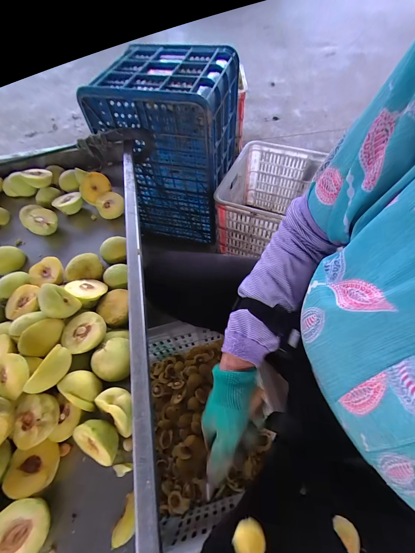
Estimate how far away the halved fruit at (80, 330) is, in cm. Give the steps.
Edges: (99, 315), (69, 350)
Physical span: about 6.8 cm
Span in the image = sqrt((99 - 69)^2 + (350 - 315)^2) = 46 px
Focal length: about 230 px
Distance from the camera = focal length * physical span / span in the image = 230 * 6.8 / 46 = 34.0 cm
